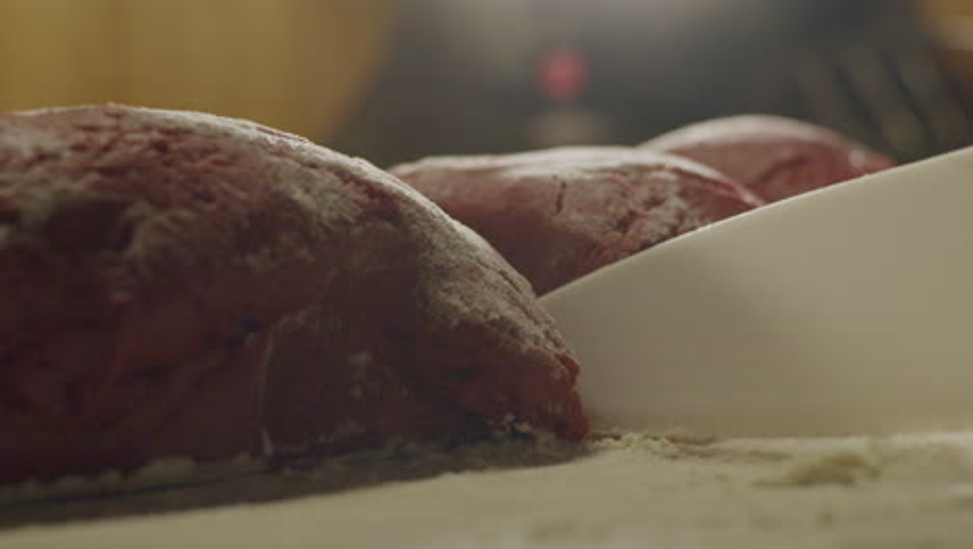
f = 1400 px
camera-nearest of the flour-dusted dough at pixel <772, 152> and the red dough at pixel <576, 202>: red dough
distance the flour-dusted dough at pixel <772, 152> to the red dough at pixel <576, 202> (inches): 6
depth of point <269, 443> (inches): 11
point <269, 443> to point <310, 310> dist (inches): 1
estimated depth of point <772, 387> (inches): 13
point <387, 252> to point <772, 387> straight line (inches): 4
